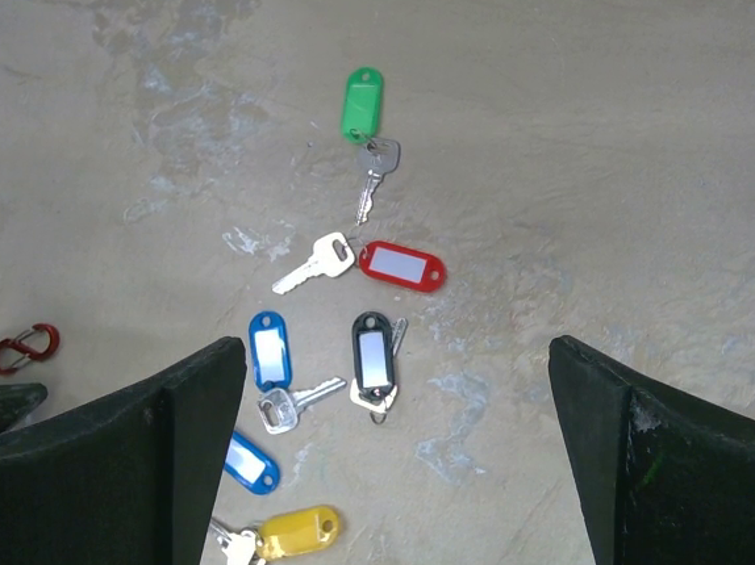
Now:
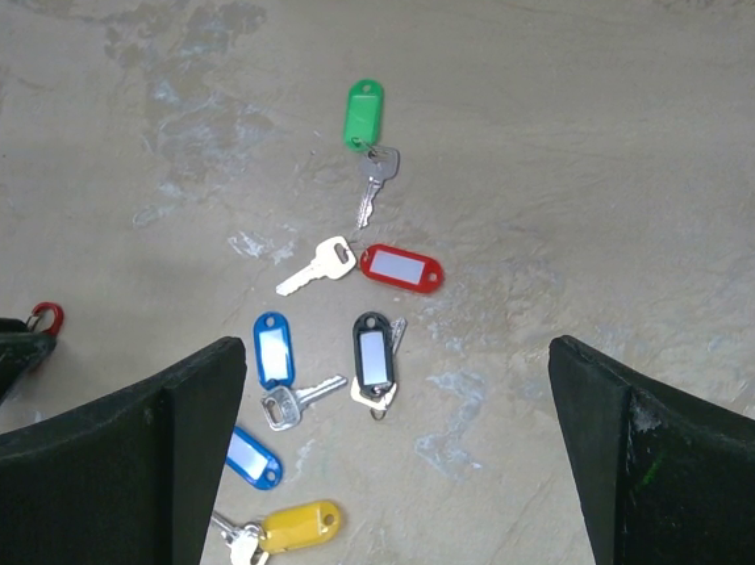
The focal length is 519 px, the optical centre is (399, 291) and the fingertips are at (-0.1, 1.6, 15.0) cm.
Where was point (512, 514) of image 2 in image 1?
[516, 521]
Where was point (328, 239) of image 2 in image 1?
[326, 236]
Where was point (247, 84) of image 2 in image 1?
[241, 73]
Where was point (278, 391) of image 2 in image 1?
[275, 393]
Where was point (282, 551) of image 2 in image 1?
[279, 557]
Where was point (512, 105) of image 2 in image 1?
[518, 95]
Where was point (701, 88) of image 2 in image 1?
[717, 77]
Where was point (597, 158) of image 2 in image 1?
[607, 150]
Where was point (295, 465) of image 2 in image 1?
[292, 470]
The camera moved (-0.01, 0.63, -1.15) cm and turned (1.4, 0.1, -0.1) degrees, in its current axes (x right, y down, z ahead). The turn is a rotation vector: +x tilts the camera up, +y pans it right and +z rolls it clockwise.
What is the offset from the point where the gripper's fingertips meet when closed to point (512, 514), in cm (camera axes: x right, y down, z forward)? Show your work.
In image 1: (516, 521)
Lens distortion: small
Without the rotation = (516, 521) rotated by (-1.4, -0.1, 0.1) degrees = (516, 536)
Disparity in y = 536 − 514 = 22 px
Pixels from centre = 536 − 291 = 245 px
Depth = (focal length × move down − pixels from centre × move ahead) / disparity = (519 × 0.63 − 245 × (-1.15)) / 22 = (326.97 − (-281.75)) / 22 = 608.72 / 22 = 27.7 cm
Right of the camera = (x − centre x) × depth / focal length = (512 − 399) × 27.7 / 519 = 6.0 cm
Down from the camera = (y − centre y) × depth / focal length = (514 − 291) × 27.7 / 519 = 11.9 cm
Offset = (right, down, depth) − fingertips = (6.0, 11.9, 27.7) − (-0.1, 1.6, 15.0) = (6.1, 10.3, 12.7) cm
Would closing now pinch that exact spot? no
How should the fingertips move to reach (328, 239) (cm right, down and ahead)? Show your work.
In image 1: (326, 236)
Lens distortion: small, but the point shifts too little to triangulate reliably
Depth by eye ≈ 31.5 cm
Right of the camera = (x − centre x) × depth / focal length = (328 − 399) × 31.5 / 519 = -4.3 cm
Down from the camera = (y − centre y) × depth / focal length = (239 − 291) × 31.5 / 519 = -3.2 cm
Offset = (right, down, depth) − fingertips = (-4.3, -3.2, 31.5) − (-0.1, 1.6, 15.0) = (-4.2, -4.8, 16.5) cm
Would closing now pinch that exact spot? no
